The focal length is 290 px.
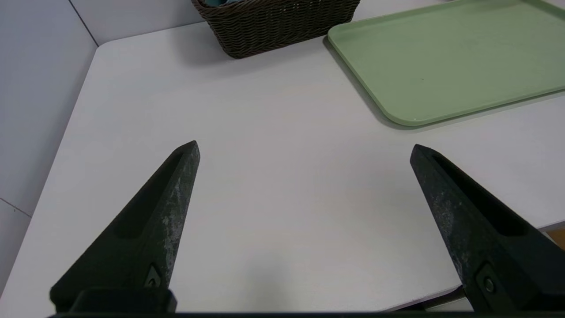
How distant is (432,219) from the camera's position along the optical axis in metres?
0.263

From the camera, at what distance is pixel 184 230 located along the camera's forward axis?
11.17 inches

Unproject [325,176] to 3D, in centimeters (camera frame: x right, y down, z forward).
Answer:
(4.7, 1.6, 30.8)

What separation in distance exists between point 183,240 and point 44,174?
9.49 inches

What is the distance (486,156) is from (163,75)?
1.557ft

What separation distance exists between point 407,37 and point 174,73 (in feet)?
1.284

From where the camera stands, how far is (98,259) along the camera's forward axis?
0.222 feet

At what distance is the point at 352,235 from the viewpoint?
0.857 ft

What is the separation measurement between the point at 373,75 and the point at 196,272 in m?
0.343

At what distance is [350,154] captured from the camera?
1.063ft

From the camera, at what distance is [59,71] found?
0.447 meters

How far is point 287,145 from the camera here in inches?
13.53

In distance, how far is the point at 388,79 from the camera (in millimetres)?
400

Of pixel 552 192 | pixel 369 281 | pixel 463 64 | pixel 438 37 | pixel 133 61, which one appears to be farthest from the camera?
pixel 133 61

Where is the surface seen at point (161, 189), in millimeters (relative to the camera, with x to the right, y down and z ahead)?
(-39, 9, 91)

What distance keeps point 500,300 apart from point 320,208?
212 mm

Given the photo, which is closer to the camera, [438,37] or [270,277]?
[270,277]

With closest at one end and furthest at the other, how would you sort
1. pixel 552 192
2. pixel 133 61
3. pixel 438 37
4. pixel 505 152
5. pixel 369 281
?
pixel 369 281
pixel 552 192
pixel 505 152
pixel 438 37
pixel 133 61

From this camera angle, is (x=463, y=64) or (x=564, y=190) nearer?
(x=564, y=190)

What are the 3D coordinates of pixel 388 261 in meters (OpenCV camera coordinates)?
(0.091, 0.086, 0.243)

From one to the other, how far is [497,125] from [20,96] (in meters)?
0.585

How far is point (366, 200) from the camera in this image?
284mm

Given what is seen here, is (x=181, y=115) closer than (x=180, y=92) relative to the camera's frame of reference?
Yes
